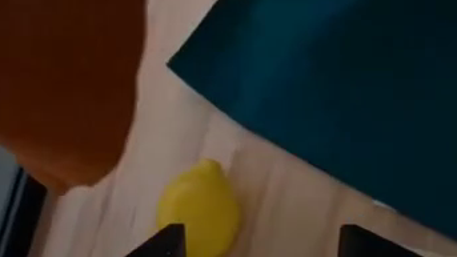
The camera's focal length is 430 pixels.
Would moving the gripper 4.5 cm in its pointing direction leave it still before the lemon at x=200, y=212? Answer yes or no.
Yes

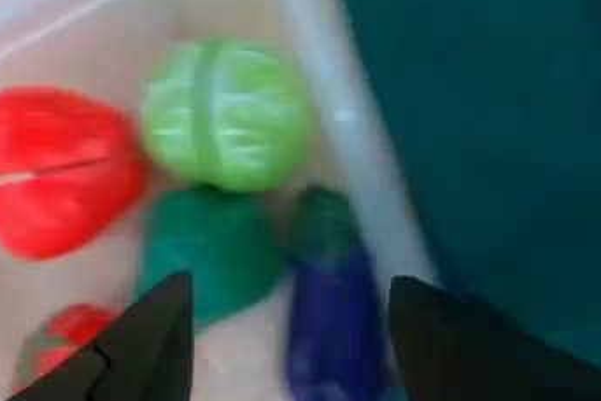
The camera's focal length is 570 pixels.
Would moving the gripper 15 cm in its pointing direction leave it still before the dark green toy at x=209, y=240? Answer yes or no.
No

